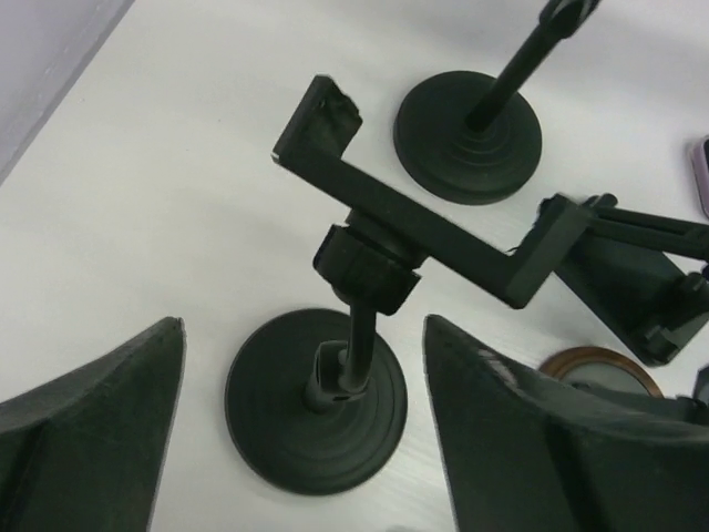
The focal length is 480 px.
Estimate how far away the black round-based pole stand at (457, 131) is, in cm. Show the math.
True size ≈ 10.9 cm
Edge pixels: (404, 99), (530, 176)
Size in pixels = √((530 - 404)² + (176 - 99)²) = 148 px
Distance = focal length · true size / size in pixels = 480 · 10.9 / 148 = 35.4 cm
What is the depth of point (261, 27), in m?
0.395
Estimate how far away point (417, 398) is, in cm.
30.5
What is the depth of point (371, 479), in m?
0.287
